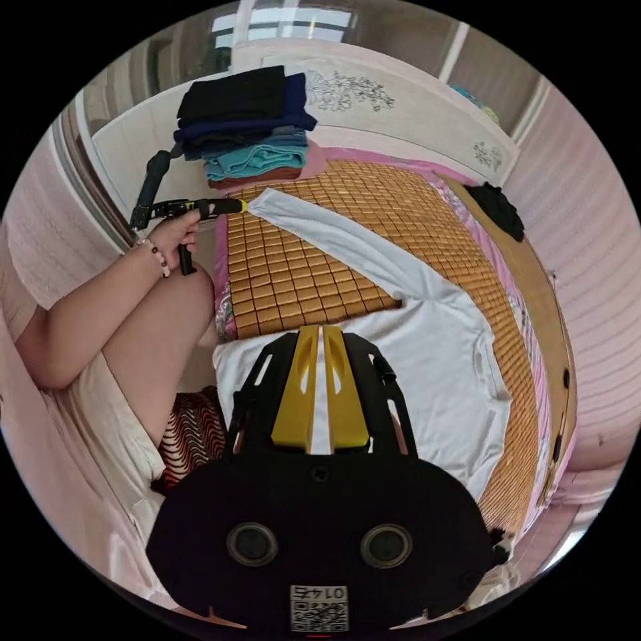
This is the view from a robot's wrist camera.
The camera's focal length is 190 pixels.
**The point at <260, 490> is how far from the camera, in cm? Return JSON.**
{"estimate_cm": 3.9}

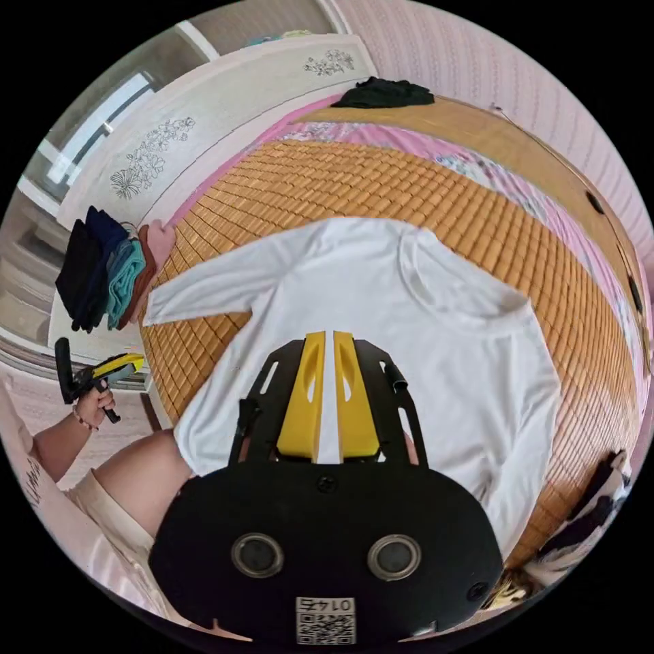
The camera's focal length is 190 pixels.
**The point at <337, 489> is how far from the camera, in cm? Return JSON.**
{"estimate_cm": 4.2}

